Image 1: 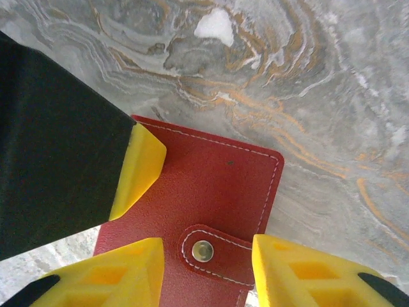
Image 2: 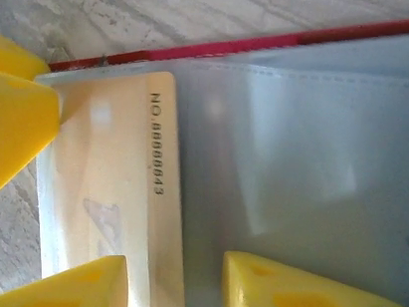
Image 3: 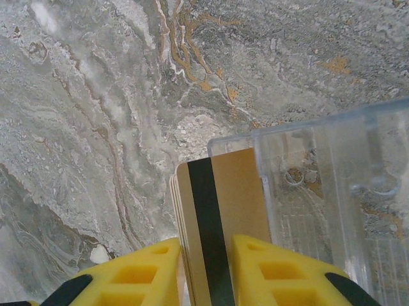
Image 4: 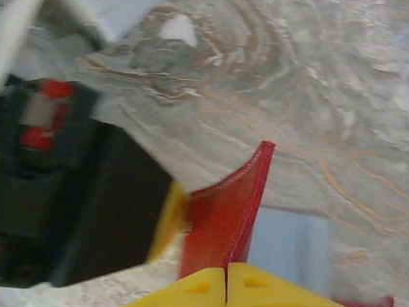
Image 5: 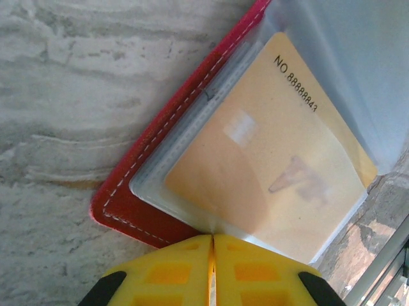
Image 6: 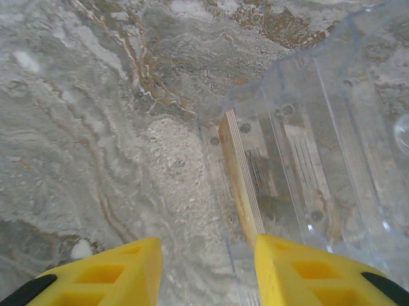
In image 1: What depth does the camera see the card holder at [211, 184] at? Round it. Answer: 12cm
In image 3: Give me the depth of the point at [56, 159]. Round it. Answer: 19cm
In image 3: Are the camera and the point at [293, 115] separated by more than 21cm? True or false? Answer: false
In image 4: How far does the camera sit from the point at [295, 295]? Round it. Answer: 7cm
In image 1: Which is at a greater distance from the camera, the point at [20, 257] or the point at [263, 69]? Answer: the point at [20, 257]
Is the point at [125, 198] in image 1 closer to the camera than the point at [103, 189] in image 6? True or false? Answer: true
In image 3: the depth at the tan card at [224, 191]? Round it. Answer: 9cm
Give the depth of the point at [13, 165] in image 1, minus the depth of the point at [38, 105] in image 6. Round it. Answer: -16cm
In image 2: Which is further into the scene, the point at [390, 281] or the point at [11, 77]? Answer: the point at [11, 77]
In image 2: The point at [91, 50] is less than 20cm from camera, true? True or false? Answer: true
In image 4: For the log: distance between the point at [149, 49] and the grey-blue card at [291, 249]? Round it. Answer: 13cm
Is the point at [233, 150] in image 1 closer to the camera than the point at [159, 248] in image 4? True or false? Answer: true
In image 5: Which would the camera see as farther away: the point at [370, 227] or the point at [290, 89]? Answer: the point at [370, 227]
